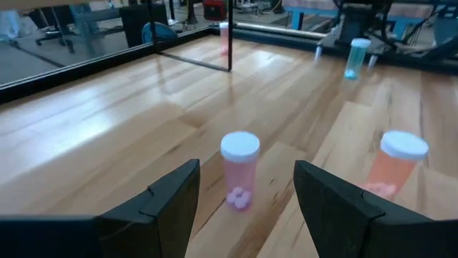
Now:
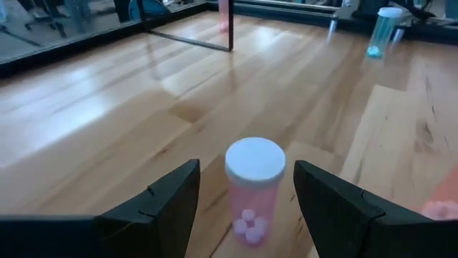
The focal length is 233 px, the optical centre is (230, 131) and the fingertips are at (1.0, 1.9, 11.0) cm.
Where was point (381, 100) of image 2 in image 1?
[349, 113]
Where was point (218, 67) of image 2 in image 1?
[219, 84]
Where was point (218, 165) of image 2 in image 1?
[216, 159]
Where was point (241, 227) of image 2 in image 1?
[232, 198]
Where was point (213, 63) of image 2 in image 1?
[215, 81]
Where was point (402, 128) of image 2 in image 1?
[362, 135]
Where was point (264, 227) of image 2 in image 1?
[248, 196]
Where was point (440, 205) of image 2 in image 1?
[376, 186]
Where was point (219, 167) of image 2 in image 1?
[216, 160]
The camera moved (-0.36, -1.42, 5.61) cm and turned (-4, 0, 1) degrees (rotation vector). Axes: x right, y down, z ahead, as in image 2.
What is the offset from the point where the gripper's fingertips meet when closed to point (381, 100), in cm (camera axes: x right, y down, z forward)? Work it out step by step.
In image 1: (349, 113)
Lens distortion: small
Without the rotation = (349, 113) rotated by (4, 0, -1) degrees = (349, 94)
Parallax in x = 349 - 381 = -32 px
Pixels from centre = 349 - 230 = 119 px
Depth = (focal length * move right - pixels from centre * move ahead) / parallax = (233 * (-0.36) - 119 * 5.61) / (-32) = (-83.88 - 667.59) / (-32) = -751.47 / (-32) = 23.5 cm
Right of the camera: about 15.4 cm
Down from the camera: about -3.1 cm
From the fingertips = (right, down, depth) - fingertips = (15.4, -3.1, 23.5) - (1.0, 1.9, 11.0) = (14.4, -5.0, 12.5) cm
Between the fingers? no
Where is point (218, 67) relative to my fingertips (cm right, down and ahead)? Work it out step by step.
In image 1: (219, 84)
Lens distortion: small
Without the rotation = (219, 84) rotated by (4, 0, -1) degrees = (218, 67)
Parallax in x = 218 - 218 = 0 px, too small to triangulate
Depth by eye: about 31.6 cm
Right of the camera = (x - centre x) * depth / focal length = (218 - 230) * 31.6 / 233 = -1.6 cm
Down from the camera = (y - centre y) * depth / focal length = (67 - 131) * 31.6 / 233 = -8.7 cm
From the fingertips = (right, down, depth) - fingertips = (-1.6, -8.7, 31.6) - (1.0, 1.9, 11.0) = (-2.6, -10.6, 20.6) cm
Between the fingers? no
